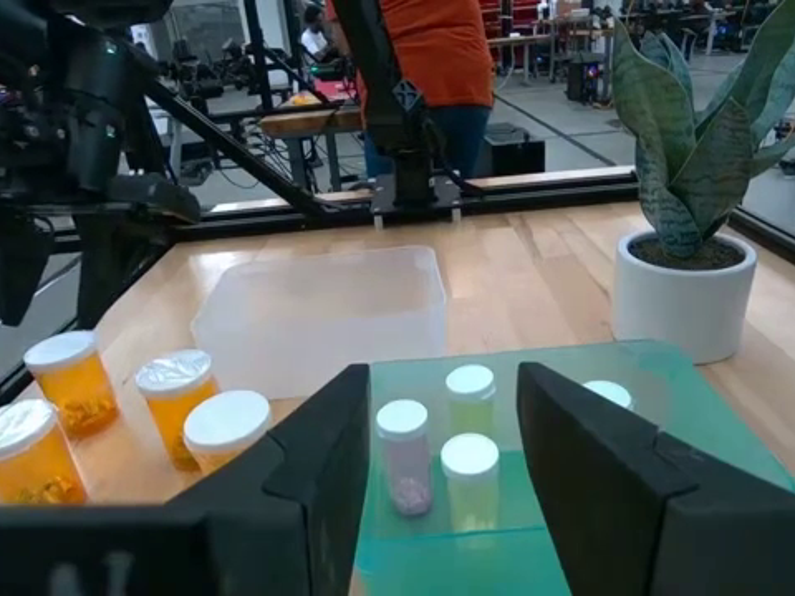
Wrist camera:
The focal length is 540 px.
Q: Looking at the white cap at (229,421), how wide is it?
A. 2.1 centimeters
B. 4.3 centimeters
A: B
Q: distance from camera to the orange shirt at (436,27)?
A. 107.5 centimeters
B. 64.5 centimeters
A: A
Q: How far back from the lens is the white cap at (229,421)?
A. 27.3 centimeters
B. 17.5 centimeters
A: A
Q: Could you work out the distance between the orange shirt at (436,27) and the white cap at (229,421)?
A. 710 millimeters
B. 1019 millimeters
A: B
